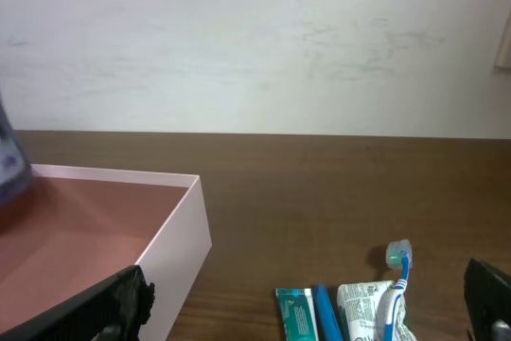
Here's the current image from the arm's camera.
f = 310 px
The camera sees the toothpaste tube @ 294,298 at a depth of 276 mm.
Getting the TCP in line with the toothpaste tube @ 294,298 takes 0 mm to the right and 150 mm down.
